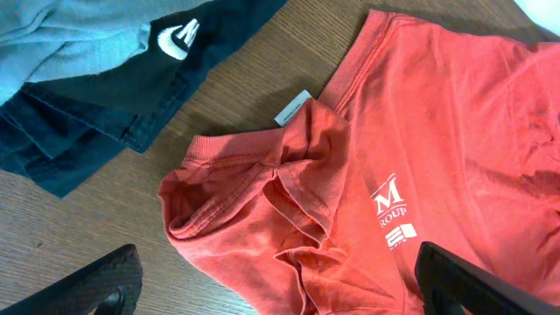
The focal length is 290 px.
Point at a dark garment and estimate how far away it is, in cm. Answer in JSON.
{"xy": [65, 134], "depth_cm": 15.5}
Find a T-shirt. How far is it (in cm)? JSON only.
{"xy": [409, 161], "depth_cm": 25.3}
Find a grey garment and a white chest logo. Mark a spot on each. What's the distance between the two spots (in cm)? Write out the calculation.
Grey garment: at (68, 38), depth ≈ 11.3 cm
White chest logo: at (171, 49), depth ≈ 14.6 cm
Difference in the image plane ≈ 3.0 cm
Depth difference = 14.6 − 11.3 = 3.3 cm
Straight-line distance = √(difference in the image plane² + depth difference²) = √(3.0² + 3.3²) = 4.5 cm
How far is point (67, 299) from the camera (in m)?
0.06
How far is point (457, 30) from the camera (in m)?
0.25
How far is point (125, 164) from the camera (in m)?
0.19
